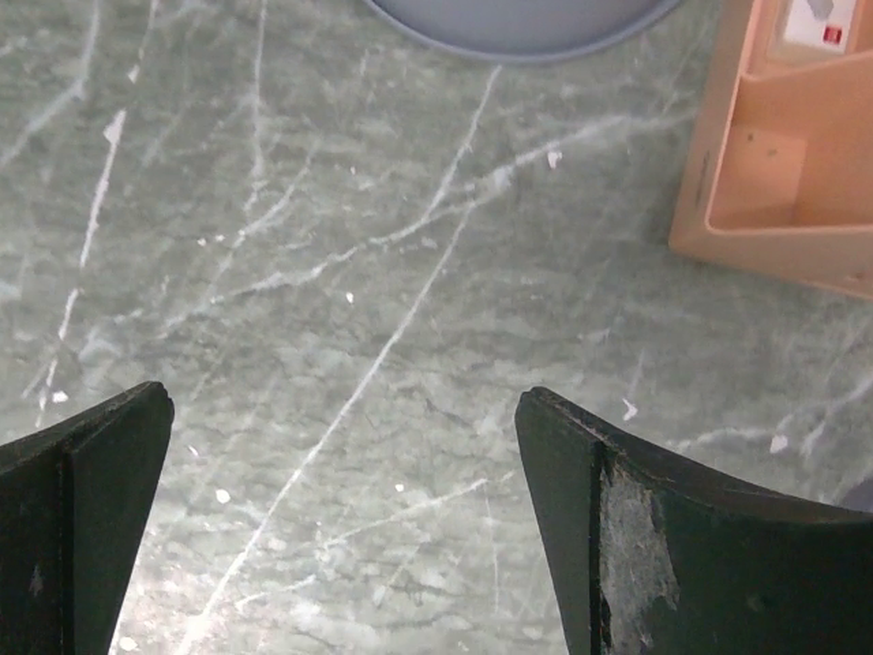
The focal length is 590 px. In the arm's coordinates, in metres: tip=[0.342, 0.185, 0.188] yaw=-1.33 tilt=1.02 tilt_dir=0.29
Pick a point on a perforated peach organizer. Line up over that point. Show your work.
Perforated peach organizer: pixel (802, 205)
Spot straight below the gripper: (381, 406)
Error right in the image ≈ 0.228 m
Error up in the image ≈ 0.106 m
Image right, in the arm's axes = (cos(yaw), sin(yaw)) = (cos(-1.33), sin(-1.33)) = (0.238, -0.971)
Image up, in the arm's axes = (-sin(yaw), cos(yaw)) = (0.971, 0.238)
Move = error right × image right + error up × image up = 0.228 × (0.238, -0.971) + 0.106 × (0.971, 0.238) = (0.157, -0.196) m
Goal = tip + move = (0.342, 0.185) + (0.157, -0.196) = (0.499, -0.011) m
Distance to move = √(0.157² + (-0.196)²) = 0.251 m
Lined up before moving (within 0.02 m)? 0.251 ≥ 0.02, so no
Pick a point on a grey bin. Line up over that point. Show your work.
Grey bin: pixel (493, 30)
Spot straight below the gripper: (381, 406)
Error right in the image ≈ 0.067 m
Error up in the image ≈ 0.220 m
Image right, in the arm's axes = (cos(yaw), sin(yaw)) = (cos(-1.33), sin(-1.33)) = (0.238, -0.971)
Image up, in the arm's axes = (-sin(yaw), cos(yaw)) = (0.971, 0.238)
Move = error right × image right + error up × image up = 0.067 × (0.238, -0.971) + 0.220 × (0.971, 0.238) = (0.230, -0.013) m
Goal = tip + move = (0.342, 0.185) + (0.230, -0.013) = (0.572, 0.172) m
Distance to move = √(0.230² + (-0.013)²) = 0.230 m
Lined up before moving (within 0.02 m)? 0.230 ≥ 0.02, so no
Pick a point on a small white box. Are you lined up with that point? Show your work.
Small white box: pixel (802, 40)
Spot straight below the gripper: (381, 406)
Error right in the image ≈ 0.214 m
Error up in the image ≈ 0.180 m
Image right, in the arm's axes = (cos(yaw), sin(yaw)) = (cos(-1.33), sin(-1.33)) = (0.238, -0.971)
Image up, in the arm's axes = (-sin(yaw), cos(yaw)) = (0.971, 0.238)
Move = error right × image right + error up × image up = 0.214 × (0.238, -0.971) + 0.180 × (0.971, 0.238) = (0.226, -0.165) m
Goal = tip + move = (0.342, 0.185) + (0.226, -0.165) = (0.568, 0.020) m
Distance to move = √(0.226² + (-0.165)²) = 0.280 m
Lined up (within 0.02 m)? 0.280 ≥ 0.02, so no
